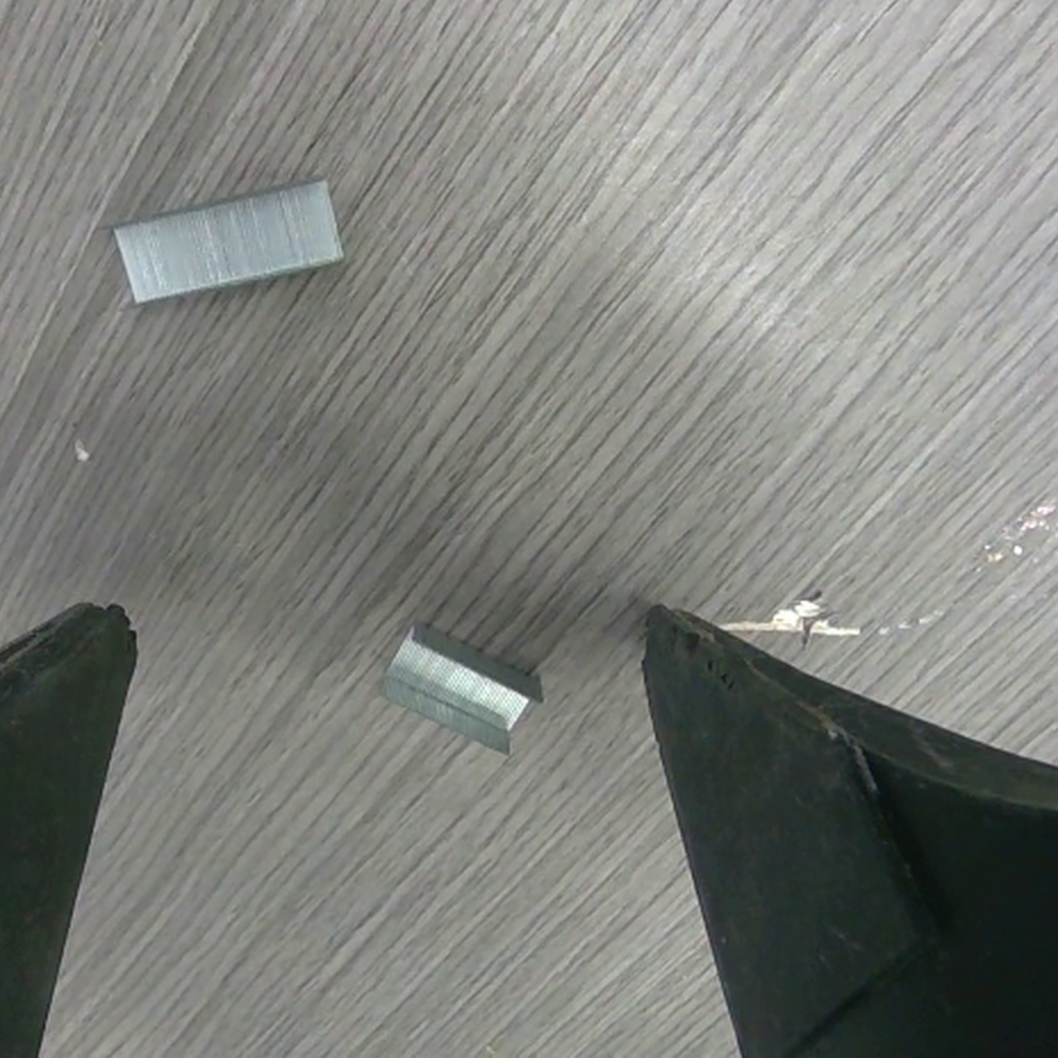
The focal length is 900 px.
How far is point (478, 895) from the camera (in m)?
0.178
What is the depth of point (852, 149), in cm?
12.6
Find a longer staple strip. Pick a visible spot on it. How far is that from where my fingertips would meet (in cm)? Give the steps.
Where the fingertips would meet: pixel (382, 626), depth: about 14.9 cm
Longer staple strip: pixel (276, 233), depth: about 13.5 cm
Forward = object depth - fingertip depth = 13.5 - 14.9 = -1.4 cm
Right of the fingertips: about -1.6 cm
Down from the fingertips: about -6.1 cm
Distance = sqrt(forward^2 + right^2 + down^2) = sqrt((-1.4)^2 + (-1.6)^2 + (-6.1)^2) = 6.5 cm
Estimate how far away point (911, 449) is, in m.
0.140
